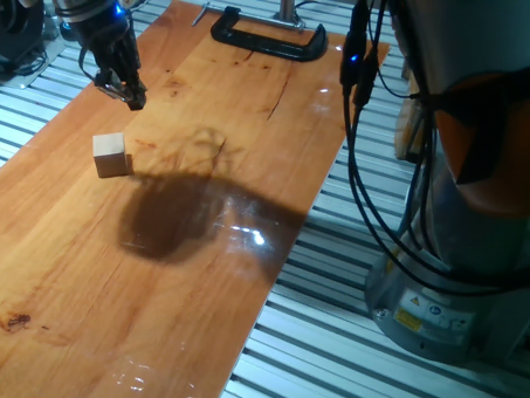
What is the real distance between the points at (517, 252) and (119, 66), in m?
0.576
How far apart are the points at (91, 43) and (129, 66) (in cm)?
8.5
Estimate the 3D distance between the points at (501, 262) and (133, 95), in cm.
55.2
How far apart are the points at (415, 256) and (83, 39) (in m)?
0.526
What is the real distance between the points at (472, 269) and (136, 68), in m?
0.549
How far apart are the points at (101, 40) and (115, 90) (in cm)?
7.4
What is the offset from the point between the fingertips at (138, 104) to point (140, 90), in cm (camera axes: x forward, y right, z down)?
-1.4, 0.5, -1.9
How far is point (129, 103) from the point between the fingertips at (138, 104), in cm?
2.7
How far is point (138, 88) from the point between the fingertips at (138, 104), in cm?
2.8
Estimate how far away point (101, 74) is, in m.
0.752
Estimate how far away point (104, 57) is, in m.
0.746
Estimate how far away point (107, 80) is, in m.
0.746
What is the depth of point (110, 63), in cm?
75.5
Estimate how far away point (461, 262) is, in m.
0.655
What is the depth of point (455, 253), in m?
0.657
